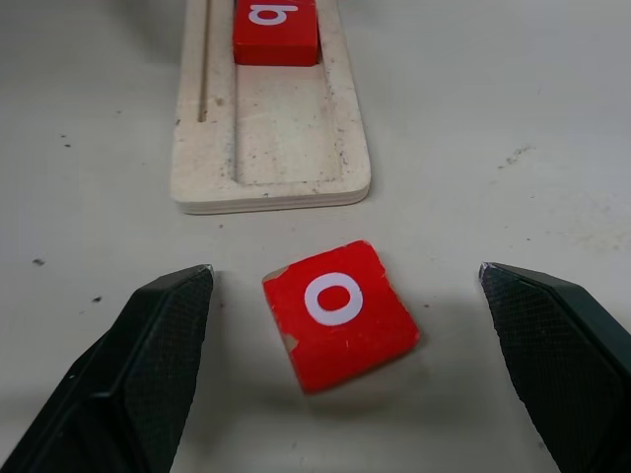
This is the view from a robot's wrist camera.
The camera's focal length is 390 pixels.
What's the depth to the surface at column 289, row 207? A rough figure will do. 11 centimetres
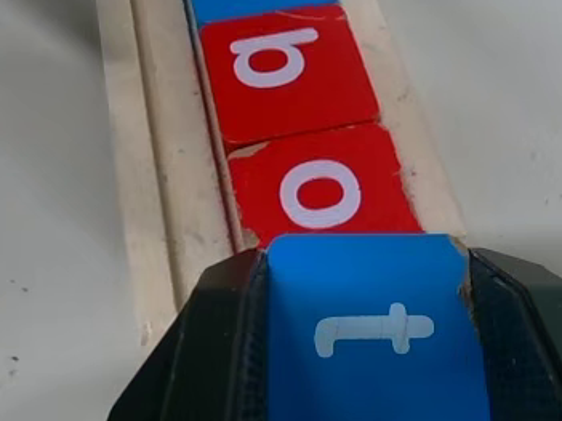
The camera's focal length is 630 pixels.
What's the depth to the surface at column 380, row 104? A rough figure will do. 12 centimetres
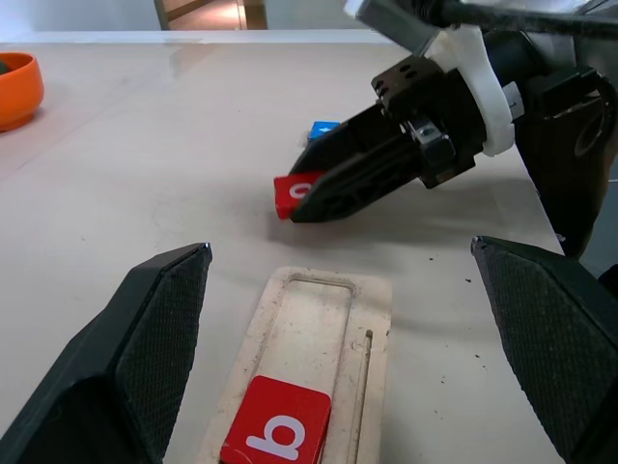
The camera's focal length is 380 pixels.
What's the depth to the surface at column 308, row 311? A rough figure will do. 17 centimetres
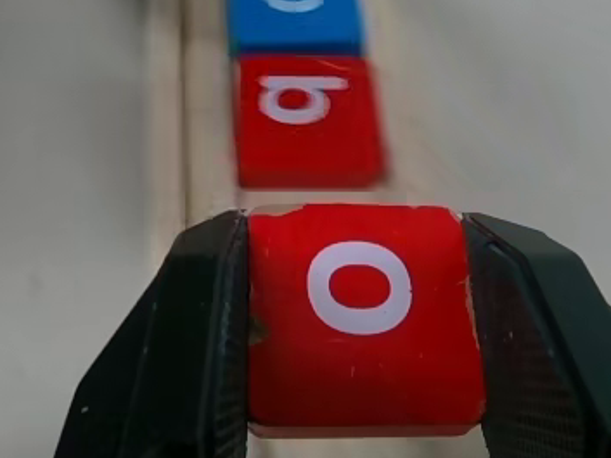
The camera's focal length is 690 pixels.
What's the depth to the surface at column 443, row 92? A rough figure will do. 16 centimetres
